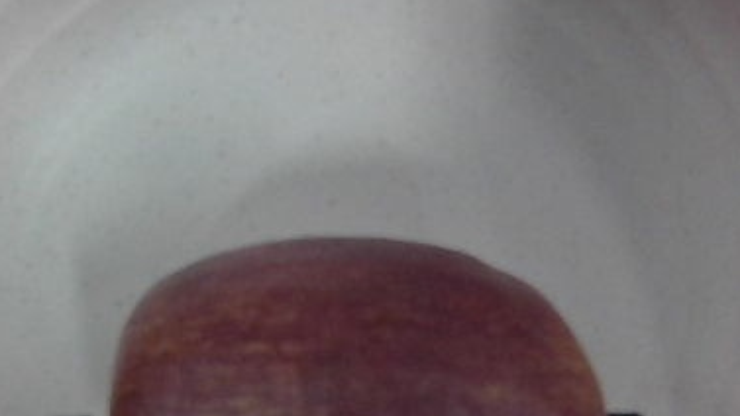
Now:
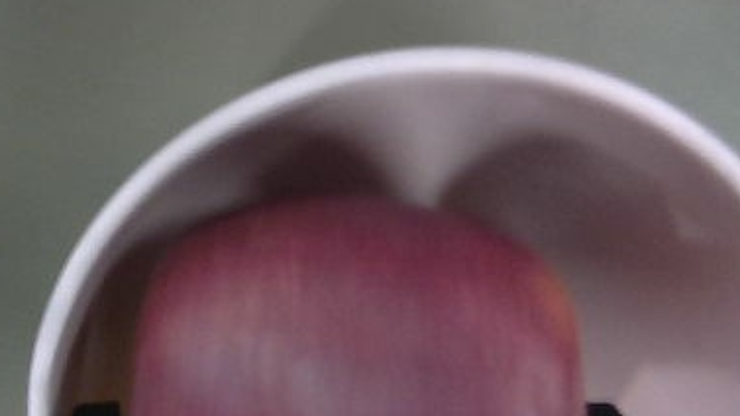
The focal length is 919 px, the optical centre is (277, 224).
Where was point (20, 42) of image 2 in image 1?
out of view
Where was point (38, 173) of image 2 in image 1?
out of view
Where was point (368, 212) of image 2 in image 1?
moved
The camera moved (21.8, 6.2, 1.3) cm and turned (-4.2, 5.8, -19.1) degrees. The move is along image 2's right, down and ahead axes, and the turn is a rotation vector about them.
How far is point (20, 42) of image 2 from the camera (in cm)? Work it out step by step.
Match in image 1: out of view, so can't triangulate
Depth by eye: about 17.3 cm
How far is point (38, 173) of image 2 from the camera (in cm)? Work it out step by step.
Match in image 1: out of view, so can't triangulate
Depth by eye: about 18.3 cm
